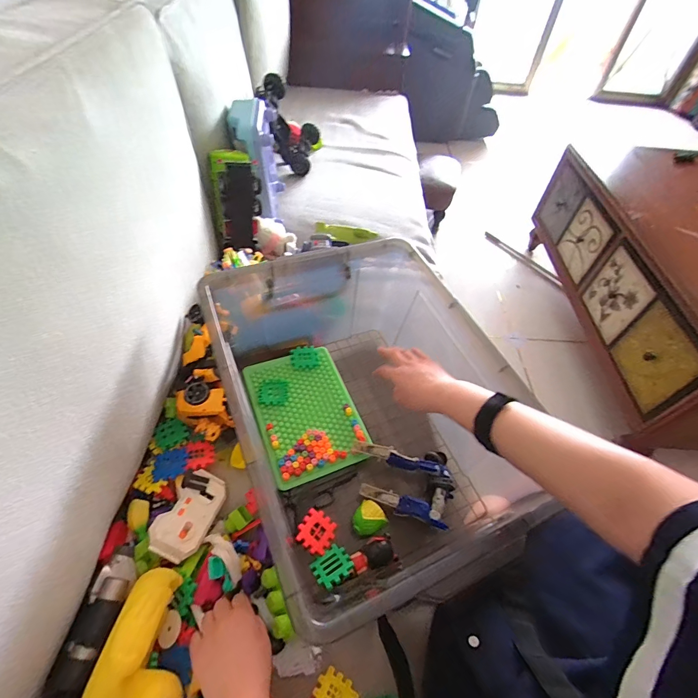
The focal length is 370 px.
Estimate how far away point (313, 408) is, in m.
0.660
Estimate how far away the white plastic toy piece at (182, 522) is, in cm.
53.9
